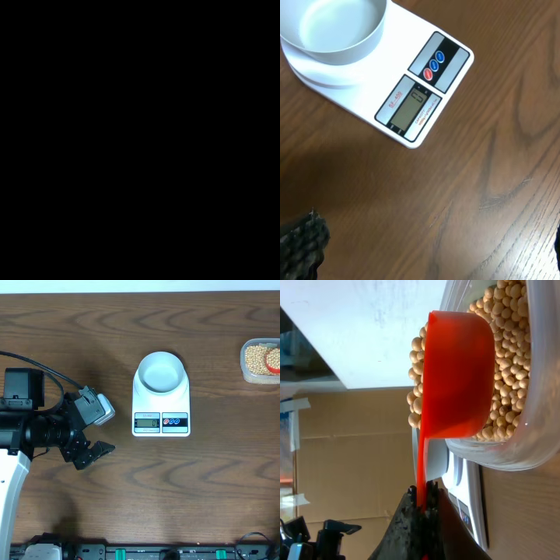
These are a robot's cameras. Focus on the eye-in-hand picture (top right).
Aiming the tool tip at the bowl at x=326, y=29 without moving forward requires 136 mm left and 60 mm up.
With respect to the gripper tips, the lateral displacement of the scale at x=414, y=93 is 35 mm left.
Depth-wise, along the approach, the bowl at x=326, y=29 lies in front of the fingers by 248 mm.
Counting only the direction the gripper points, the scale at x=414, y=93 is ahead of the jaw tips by 230 mm.
